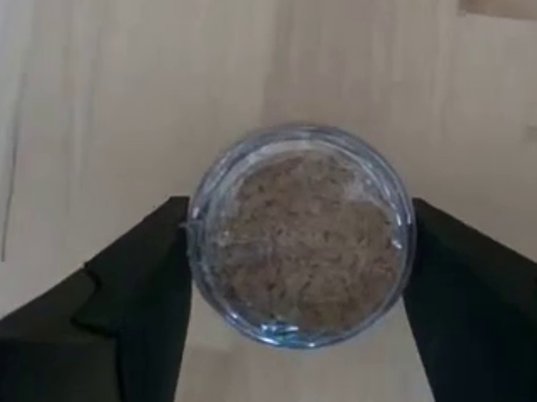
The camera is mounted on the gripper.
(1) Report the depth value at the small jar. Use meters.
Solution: approx. 0.086 m
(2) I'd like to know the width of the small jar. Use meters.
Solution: approx. 0.037 m
